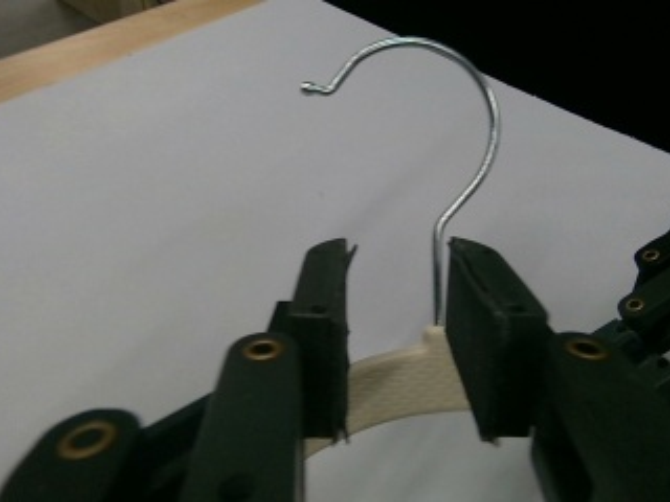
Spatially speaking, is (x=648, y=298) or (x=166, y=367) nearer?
(x=648, y=298)

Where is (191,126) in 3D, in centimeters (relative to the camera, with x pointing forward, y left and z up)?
(31.9, 9.9, 8.7)

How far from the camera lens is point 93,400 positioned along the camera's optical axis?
198mm

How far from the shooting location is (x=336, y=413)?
79 millimetres

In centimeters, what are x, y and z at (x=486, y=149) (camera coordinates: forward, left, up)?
(32.1, -10.9, 7.3)

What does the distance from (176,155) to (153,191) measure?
0.035 meters

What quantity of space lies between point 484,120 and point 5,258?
323 mm

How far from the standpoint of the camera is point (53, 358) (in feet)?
0.684

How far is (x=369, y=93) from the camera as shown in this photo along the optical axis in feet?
1.178

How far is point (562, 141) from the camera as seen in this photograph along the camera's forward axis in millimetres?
333

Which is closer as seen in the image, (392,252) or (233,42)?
(392,252)

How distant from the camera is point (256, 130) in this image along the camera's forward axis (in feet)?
1.052

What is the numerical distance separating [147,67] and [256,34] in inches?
4.00

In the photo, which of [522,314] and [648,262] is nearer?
[522,314]

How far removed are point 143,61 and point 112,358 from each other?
259mm

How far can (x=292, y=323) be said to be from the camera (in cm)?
7.7

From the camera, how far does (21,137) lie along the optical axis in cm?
30.2
